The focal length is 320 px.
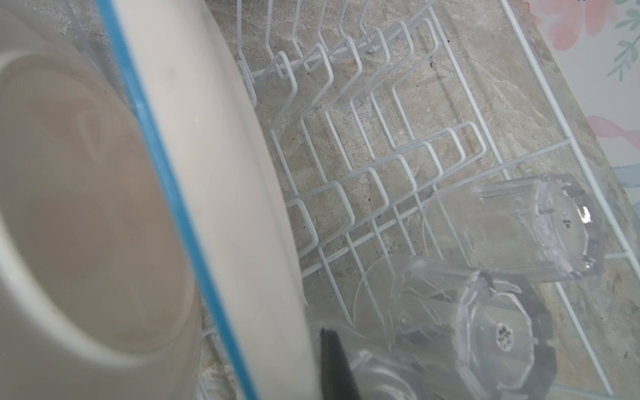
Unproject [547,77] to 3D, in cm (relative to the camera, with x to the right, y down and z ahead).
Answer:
(31.1, -16.0, 44.2)

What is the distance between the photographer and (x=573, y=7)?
421 mm

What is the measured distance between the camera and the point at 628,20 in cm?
38.9

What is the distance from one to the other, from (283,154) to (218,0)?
141 mm

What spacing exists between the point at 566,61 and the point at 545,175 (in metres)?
0.345

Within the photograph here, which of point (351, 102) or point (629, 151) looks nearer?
point (351, 102)

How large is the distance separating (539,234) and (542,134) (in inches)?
10.74

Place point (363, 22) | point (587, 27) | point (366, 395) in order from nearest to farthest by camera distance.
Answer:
1. point (366, 395)
2. point (363, 22)
3. point (587, 27)

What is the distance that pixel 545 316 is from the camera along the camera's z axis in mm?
195

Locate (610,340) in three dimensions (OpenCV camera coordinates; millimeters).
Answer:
(325, 144, 393)

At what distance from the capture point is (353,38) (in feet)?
1.034

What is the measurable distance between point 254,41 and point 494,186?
0.224 metres

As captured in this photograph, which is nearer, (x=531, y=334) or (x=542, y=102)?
(x=531, y=334)

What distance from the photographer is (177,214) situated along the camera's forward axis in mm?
47

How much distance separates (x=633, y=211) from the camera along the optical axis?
46.3 cm

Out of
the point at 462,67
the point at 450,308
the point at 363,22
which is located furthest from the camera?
the point at 462,67

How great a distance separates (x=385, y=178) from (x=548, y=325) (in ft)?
0.502

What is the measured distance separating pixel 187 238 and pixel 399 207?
27.1 cm

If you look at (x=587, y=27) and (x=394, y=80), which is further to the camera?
(x=587, y=27)

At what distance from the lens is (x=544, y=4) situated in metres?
0.441

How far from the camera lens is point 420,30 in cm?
35.8

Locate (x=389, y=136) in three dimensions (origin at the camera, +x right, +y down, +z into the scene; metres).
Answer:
(0.066, -0.060, 0.312)

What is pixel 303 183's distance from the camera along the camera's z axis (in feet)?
0.878
